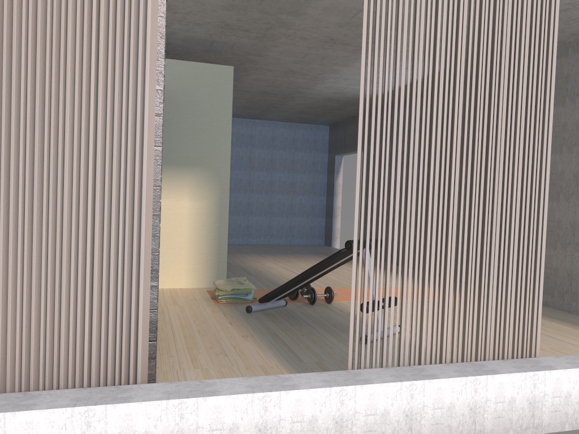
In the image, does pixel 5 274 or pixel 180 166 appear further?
pixel 180 166

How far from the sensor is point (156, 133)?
254 cm

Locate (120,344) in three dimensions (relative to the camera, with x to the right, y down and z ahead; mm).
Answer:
(-695, 525, 2057)

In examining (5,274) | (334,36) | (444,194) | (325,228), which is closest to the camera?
(5,274)

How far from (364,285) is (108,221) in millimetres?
1175

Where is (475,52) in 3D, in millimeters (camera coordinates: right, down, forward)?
(918, -812, 2471)

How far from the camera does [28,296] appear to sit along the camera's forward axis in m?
1.95

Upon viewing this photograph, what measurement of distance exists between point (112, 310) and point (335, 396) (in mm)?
992

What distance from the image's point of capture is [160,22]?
2524 millimetres

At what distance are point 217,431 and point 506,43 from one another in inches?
89.5

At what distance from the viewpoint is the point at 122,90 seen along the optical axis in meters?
2.04

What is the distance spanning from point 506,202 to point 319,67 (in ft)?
14.5

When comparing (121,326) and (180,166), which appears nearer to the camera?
(121,326)

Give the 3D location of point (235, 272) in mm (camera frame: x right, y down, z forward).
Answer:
(-748, 764, 6949)

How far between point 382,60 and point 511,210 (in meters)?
1.03

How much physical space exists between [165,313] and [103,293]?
243 centimetres

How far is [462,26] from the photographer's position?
2490 mm

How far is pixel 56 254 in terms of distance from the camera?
1967mm

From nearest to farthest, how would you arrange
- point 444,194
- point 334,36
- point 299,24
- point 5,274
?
point 5,274, point 444,194, point 299,24, point 334,36

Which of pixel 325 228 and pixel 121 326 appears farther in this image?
pixel 325 228

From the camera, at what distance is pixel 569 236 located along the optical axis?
5078mm

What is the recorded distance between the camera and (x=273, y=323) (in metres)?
4.18

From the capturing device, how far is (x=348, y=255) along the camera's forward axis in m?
4.03
